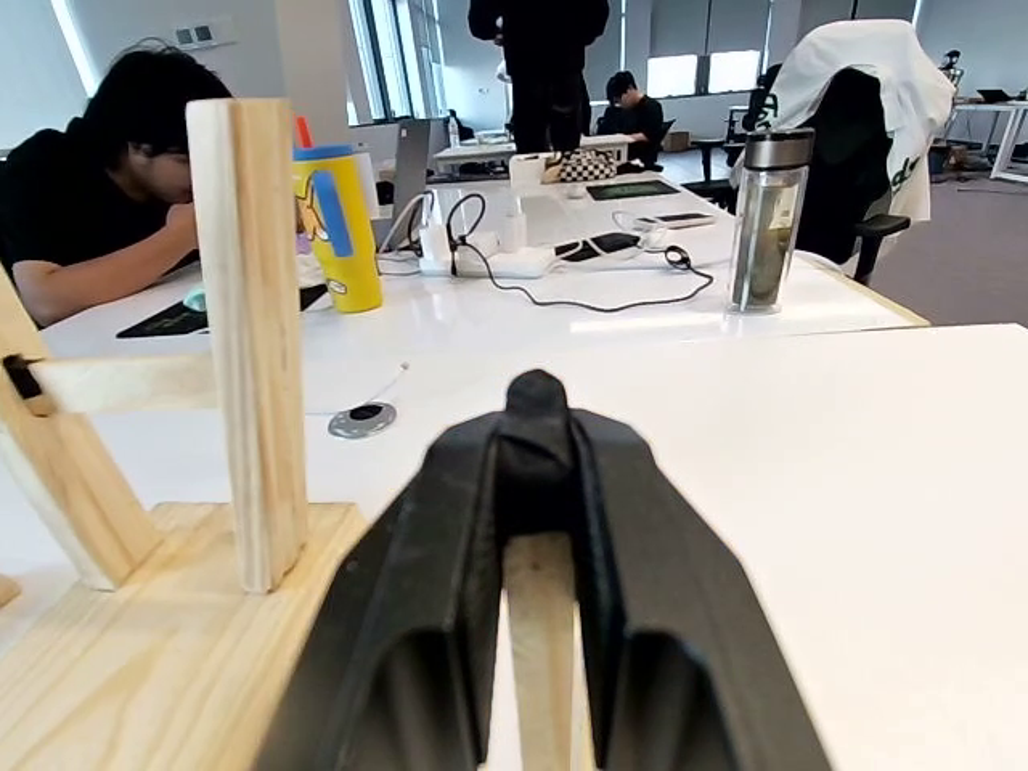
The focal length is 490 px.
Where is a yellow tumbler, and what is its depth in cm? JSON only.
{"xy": [326, 175], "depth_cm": 58.7}
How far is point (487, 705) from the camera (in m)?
0.067
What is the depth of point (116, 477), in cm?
26.4
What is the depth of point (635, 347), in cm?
51.1
